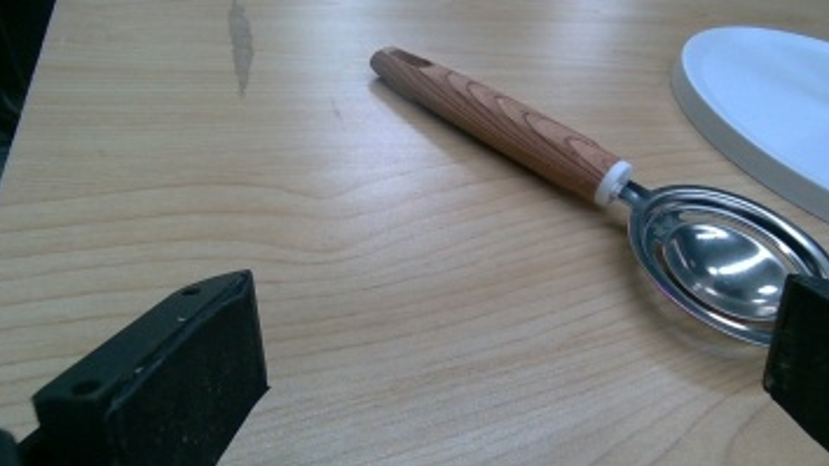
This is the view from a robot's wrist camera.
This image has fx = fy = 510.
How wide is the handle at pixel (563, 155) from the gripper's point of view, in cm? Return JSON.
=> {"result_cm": 1.8}
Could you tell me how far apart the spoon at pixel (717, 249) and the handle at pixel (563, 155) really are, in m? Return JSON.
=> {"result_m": 0.061}
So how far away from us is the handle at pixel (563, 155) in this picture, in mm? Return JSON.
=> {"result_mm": 180}
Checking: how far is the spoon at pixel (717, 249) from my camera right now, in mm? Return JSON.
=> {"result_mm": 168}
